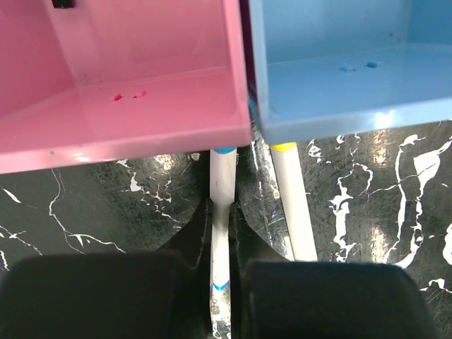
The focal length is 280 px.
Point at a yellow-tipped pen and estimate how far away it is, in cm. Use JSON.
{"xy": [293, 205], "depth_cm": 14.8}
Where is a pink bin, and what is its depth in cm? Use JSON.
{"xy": [141, 120], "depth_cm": 6.3}
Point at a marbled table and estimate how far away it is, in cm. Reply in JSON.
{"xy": [85, 205], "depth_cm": 15.1}
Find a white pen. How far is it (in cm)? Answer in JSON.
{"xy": [222, 169], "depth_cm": 13.3}
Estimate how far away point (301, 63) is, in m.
0.10
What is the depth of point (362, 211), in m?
0.16
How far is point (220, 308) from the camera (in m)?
0.19
